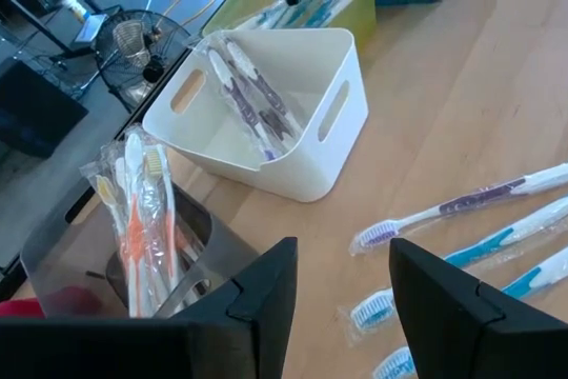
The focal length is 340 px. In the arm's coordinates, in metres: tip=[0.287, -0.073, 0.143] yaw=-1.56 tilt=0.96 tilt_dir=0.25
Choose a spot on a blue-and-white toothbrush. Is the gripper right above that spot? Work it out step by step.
Blue-and-white toothbrush: pixel (400, 363)
Spot straight below the gripper: (400, 336)
Error right in the picture ~ -0.003 m
Error up in the picture ~ -0.017 m
Picture right, in the arm's axes = (cos(yaw), sin(yaw)) = (cos(-1.56), sin(-1.56)) = (0.011, -1.000)
Picture up, in the arm's axes = (-sin(yaw), cos(yaw)) = (1.000, 0.011)
Move = error right * picture right + error up * picture up = -0.003 * (0.011, -1.000) + (-0.017) * (1.000, 0.011) = (-0.017, 0.003) m
Target = tip + move = (0.287, -0.073) + (-0.017, 0.003) = (0.270, -0.070) m
Length of the move = sqrt((-0.017)**2 + 0.003**2) = 0.017 m
Lined up (within 0.02 m)? 0.017 < 0.02, so yes
